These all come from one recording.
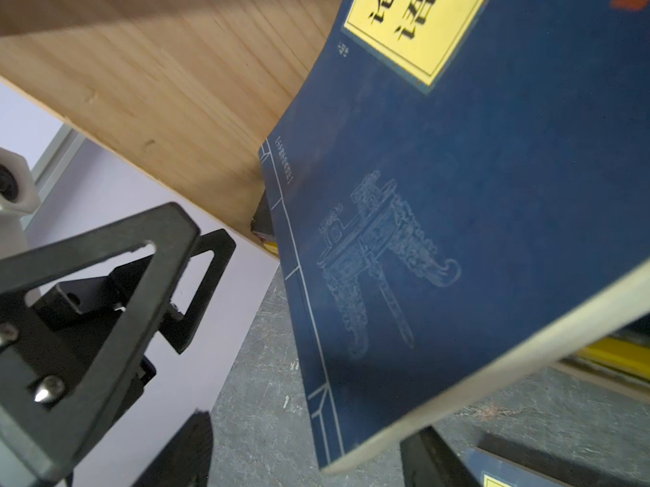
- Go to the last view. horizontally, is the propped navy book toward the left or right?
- right
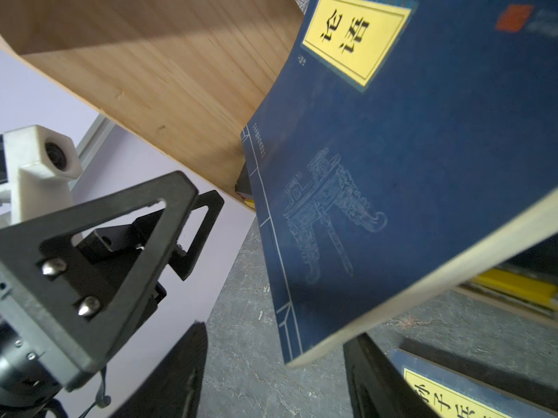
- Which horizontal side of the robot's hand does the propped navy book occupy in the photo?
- right
